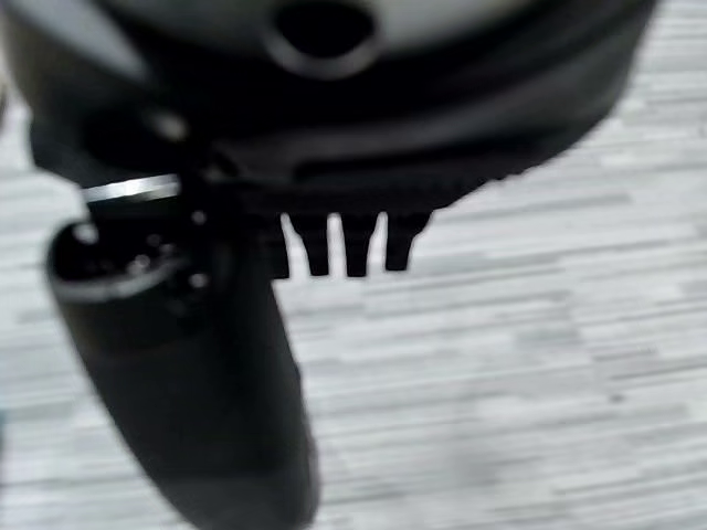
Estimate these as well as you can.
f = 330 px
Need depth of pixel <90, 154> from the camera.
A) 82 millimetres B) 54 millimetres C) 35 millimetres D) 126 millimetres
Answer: B
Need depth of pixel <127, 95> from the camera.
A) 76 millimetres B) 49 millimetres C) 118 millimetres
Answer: B
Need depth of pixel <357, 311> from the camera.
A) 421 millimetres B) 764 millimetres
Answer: B
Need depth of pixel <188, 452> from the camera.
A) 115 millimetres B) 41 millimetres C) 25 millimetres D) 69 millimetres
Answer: D
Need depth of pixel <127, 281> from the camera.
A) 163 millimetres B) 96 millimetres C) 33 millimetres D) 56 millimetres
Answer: D
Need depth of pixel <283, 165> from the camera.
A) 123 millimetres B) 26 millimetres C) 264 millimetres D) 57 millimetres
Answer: D
